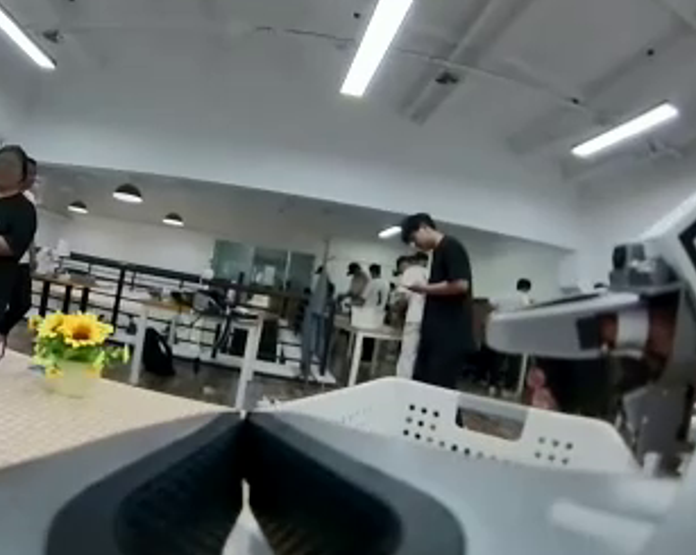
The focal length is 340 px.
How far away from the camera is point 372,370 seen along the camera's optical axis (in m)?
4.906

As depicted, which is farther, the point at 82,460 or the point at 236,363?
the point at 236,363

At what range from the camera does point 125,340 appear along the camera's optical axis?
3191mm

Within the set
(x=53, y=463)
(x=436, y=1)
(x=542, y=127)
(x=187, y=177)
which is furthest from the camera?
(x=542, y=127)

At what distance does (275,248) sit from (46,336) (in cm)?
449.8

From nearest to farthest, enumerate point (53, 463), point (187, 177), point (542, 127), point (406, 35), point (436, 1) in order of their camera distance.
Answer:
point (53, 463) → point (436, 1) → point (406, 35) → point (187, 177) → point (542, 127)

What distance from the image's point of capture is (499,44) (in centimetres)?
284.8

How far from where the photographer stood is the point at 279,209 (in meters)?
4.894

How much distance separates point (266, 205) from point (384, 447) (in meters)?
5.022

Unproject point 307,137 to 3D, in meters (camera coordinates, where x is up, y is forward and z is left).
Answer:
(1.668, 3.867, 0.423)

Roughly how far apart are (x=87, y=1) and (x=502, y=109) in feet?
16.097

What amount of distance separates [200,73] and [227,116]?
714 millimetres

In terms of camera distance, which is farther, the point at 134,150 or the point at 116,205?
the point at 116,205

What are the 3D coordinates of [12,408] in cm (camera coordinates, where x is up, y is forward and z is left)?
(-25.9, 39.3, 55.5)

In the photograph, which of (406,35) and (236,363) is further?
(236,363)

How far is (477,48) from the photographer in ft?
9.767

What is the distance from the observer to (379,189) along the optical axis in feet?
13.514

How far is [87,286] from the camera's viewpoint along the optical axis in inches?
94.87

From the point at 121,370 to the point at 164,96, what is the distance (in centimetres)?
323.7

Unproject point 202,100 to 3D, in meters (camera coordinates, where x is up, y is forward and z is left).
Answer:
(2.149, 3.501, 1.641)

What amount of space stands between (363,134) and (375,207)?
907 millimetres

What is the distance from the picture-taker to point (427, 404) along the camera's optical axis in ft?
1.391

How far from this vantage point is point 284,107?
3.782 meters
